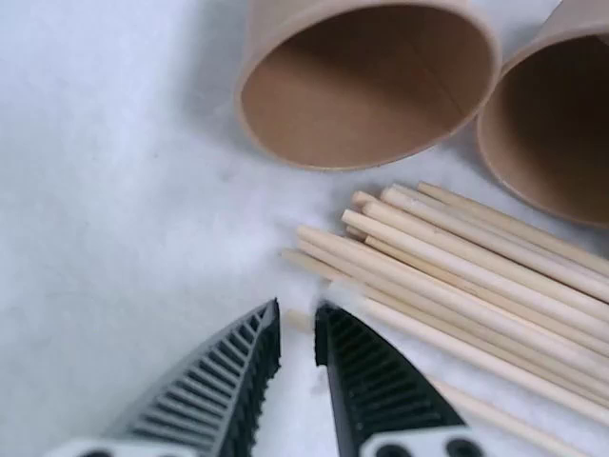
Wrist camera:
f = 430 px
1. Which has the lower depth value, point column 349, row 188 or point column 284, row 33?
Point column 284, row 33.
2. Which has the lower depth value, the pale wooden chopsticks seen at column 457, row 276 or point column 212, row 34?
The pale wooden chopsticks seen at column 457, row 276.
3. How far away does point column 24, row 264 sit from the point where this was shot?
Close to 0.147m.
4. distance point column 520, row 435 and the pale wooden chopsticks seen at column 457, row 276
Estimated: 0.051m.
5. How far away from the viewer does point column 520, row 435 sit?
About 0.132m from the camera.
